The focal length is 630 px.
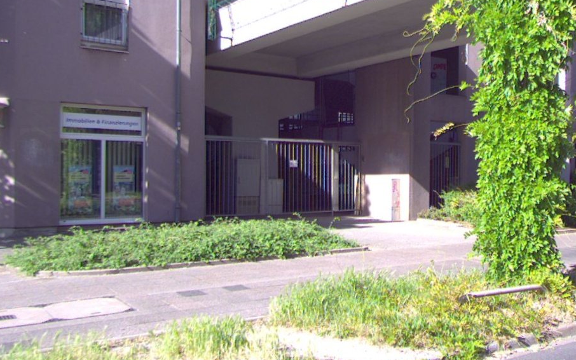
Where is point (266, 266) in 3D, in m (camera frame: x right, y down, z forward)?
(-0.30, 1.23, 9.43)

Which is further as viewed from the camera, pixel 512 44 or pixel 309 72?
pixel 309 72

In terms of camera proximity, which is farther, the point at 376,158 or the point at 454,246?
the point at 376,158

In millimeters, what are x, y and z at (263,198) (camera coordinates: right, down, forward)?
(-618, 494, 17216)

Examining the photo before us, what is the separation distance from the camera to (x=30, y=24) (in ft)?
45.9

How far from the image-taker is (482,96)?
24.9 ft

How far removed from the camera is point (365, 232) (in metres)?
13.8

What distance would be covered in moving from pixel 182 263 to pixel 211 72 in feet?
32.4

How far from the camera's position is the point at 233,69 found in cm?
1946

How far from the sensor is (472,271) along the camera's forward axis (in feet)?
25.5

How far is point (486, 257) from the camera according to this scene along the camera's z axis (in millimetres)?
7475

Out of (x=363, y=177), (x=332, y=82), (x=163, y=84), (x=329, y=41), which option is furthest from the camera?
(x=332, y=82)

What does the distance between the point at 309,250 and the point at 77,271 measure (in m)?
3.65

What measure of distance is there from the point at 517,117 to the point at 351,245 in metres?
4.51

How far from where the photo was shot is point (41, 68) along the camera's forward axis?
1409 centimetres

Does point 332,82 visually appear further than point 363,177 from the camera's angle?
Yes

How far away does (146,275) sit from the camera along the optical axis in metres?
8.64

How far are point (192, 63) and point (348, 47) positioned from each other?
445cm

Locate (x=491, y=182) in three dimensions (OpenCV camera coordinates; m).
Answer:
(2.45, 0.02, 7.39)

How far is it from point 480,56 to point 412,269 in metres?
3.15

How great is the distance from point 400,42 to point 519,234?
366 inches

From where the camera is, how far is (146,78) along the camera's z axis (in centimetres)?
1532

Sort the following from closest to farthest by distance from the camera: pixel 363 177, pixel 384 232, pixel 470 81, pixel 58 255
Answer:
pixel 470 81
pixel 58 255
pixel 384 232
pixel 363 177
